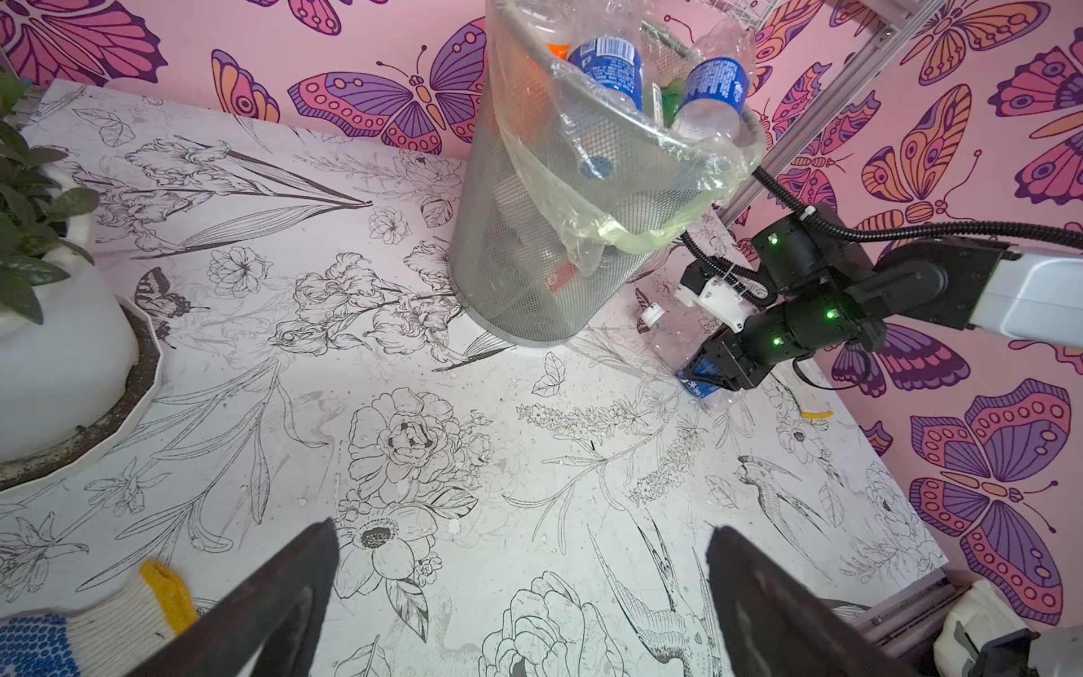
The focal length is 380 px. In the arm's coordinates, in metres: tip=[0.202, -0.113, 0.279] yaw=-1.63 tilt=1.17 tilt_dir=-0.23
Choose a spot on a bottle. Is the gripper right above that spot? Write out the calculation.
Bottle: at (723, 55)
Spot straight below the gripper: (397, 617)
Error right in the image ≈ 0.172 m
Error up in the image ≈ 0.370 m
Image right, in the arm's axes = (cos(yaw), sin(yaw)) = (cos(-1.63), sin(-1.63)) = (-0.059, -0.998)
Image up, in the arm's axes = (-sin(yaw), cos(yaw)) = (0.998, -0.059)
Move = error right × image right + error up × image up = 0.172 × (-0.059, -0.998) + 0.370 × (0.998, -0.059) = (0.359, -0.193) m
New position = tip + move = (0.202, -0.113) + (0.359, -0.193) = (0.561, -0.306) m
Length of the move = √(0.359² + (-0.193)²) = 0.408 m
Lined up (within 0.02 m)? 0.408 ≥ 0.02, so no
